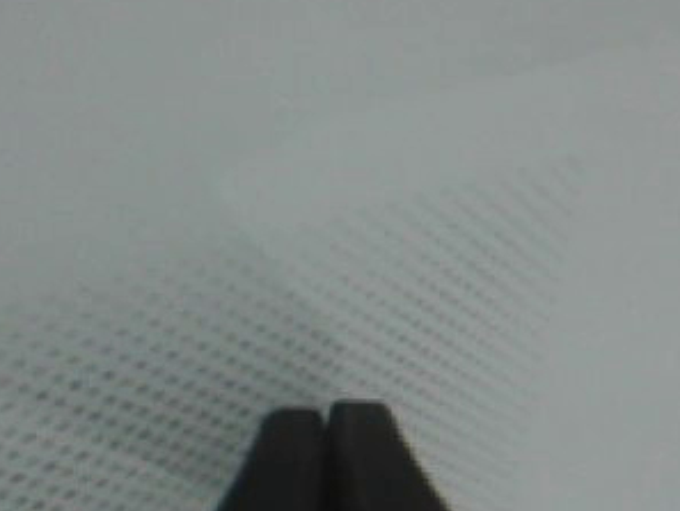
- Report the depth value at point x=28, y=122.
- 3.7 inches, roughly.
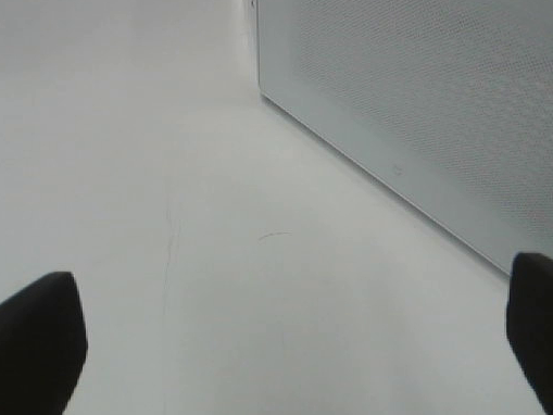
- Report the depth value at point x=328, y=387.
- 14.8 inches, roughly.
